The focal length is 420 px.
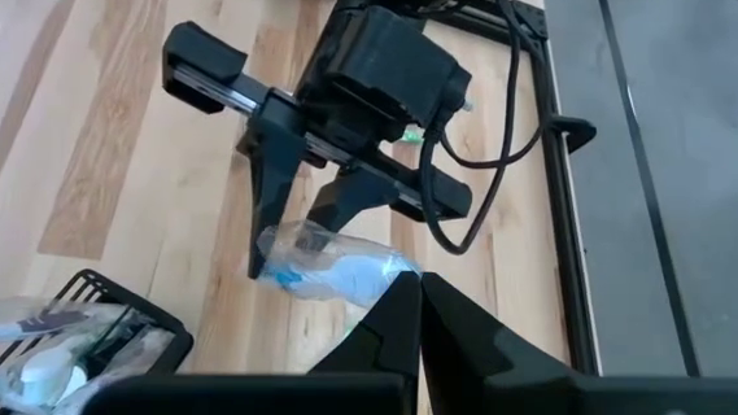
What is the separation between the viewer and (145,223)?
382mm

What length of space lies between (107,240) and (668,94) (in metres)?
2.969

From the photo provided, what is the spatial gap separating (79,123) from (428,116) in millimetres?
359

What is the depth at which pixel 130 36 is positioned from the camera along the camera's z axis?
0.445 meters

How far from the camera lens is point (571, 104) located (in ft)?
6.904

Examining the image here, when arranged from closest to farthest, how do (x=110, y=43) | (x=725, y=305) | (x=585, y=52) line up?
(x=110, y=43), (x=725, y=305), (x=585, y=52)

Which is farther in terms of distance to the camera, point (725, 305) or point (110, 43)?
point (725, 305)

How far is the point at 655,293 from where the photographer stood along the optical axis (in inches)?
71.76

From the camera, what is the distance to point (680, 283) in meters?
1.902

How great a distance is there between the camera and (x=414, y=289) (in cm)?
9.2

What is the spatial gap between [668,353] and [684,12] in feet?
8.097

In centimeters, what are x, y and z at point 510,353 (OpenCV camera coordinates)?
(2.2, 2.2, 6.3)

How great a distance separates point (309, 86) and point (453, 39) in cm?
45.8

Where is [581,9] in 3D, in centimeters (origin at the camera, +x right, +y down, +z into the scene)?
(126.0, -117.0, 246.4)

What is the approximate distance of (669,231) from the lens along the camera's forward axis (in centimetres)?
200.7

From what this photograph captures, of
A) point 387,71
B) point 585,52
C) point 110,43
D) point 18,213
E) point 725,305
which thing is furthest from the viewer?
point 585,52

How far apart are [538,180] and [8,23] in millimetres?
609

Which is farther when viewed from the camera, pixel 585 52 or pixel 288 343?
pixel 585 52

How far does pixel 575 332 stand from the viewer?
0.478 metres

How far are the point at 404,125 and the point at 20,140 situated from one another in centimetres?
36.0

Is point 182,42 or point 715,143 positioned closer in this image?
point 182,42

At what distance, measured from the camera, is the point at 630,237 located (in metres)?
1.897

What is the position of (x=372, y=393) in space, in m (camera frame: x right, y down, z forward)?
(0.000, 0.015, 0.034)
